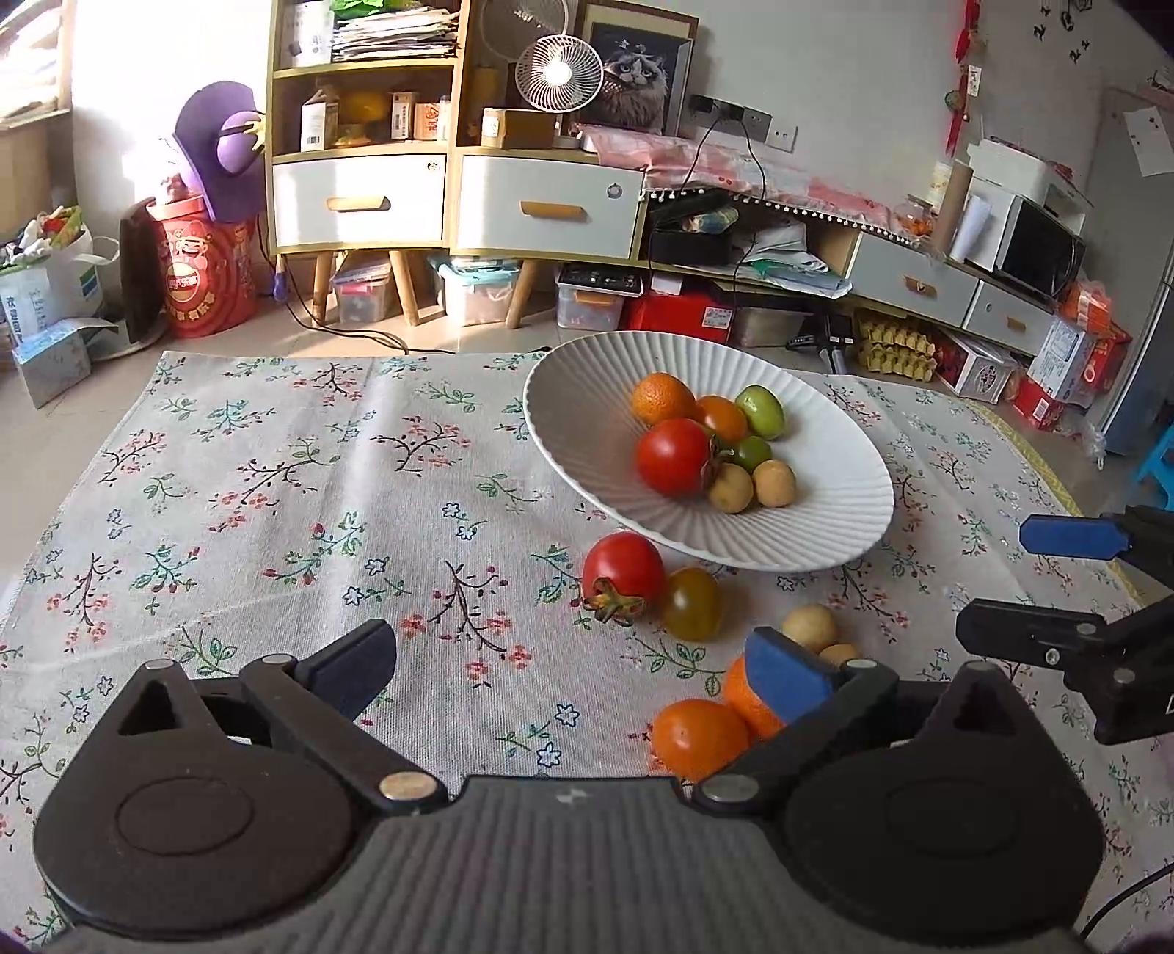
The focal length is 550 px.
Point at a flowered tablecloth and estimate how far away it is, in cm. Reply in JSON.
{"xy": [257, 514], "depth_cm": 23.8}
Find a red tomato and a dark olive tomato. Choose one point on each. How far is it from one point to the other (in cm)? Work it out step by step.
Red tomato: pixel (672, 457), depth ~ 25.5 cm
Dark olive tomato: pixel (692, 604), depth ~ 21.4 cm
Gap across the image ~ 6.2 cm
Depth gap = 25.5 - 21.4 = 4.1 cm
Straight-line distance = sqrt(gap across the image**2 + depth gap**2) = sqrt(6.2**2 + 4.1**2) = 7.4 cm
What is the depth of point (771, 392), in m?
0.339
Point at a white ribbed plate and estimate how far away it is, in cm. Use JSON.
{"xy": [588, 441], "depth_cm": 27.6}
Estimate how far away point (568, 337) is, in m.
1.137
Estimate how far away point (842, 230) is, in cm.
105.3
